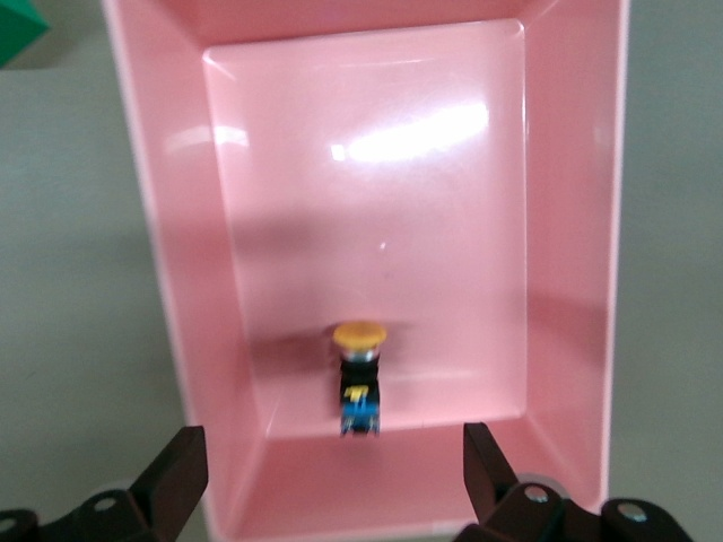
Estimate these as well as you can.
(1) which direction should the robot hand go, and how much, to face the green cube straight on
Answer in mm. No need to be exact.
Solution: Jog 201 millimeters left and 201 millimeters up.
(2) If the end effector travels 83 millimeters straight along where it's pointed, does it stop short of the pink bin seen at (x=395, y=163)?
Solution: yes
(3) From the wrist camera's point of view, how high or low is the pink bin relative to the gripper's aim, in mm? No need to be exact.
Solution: About 120 millimeters up.
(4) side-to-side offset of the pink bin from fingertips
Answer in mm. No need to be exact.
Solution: For the pink bin: 35 millimeters right.
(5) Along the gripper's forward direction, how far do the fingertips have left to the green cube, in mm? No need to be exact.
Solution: Around 133 millimeters forward.
